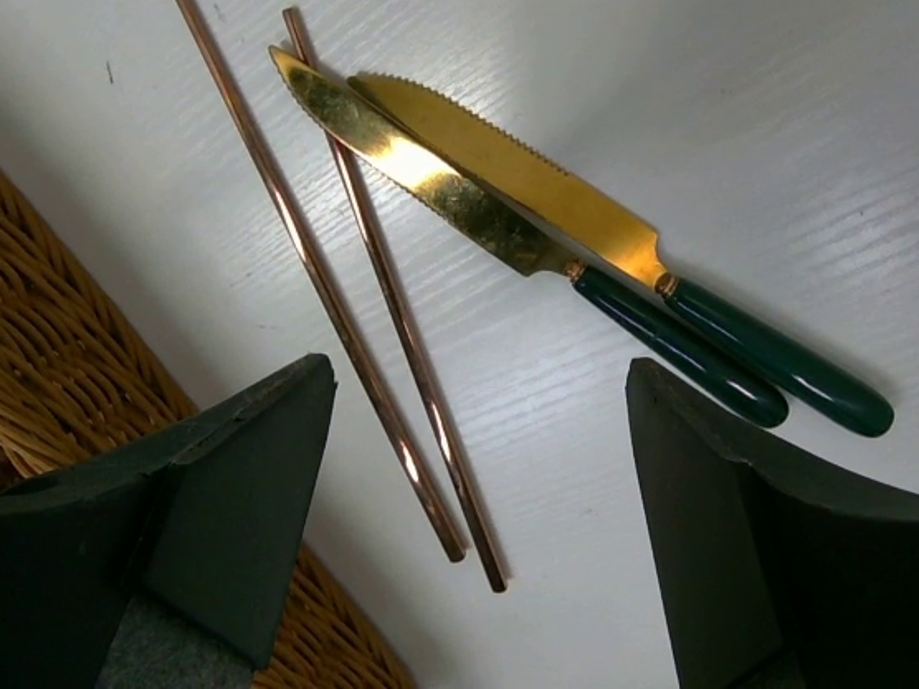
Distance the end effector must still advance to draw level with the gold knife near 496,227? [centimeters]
6.3 cm

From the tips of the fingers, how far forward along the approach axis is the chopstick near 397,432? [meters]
0.034 m

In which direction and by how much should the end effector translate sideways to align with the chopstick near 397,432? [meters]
0.034 m left

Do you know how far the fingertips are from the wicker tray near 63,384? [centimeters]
15.9 cm

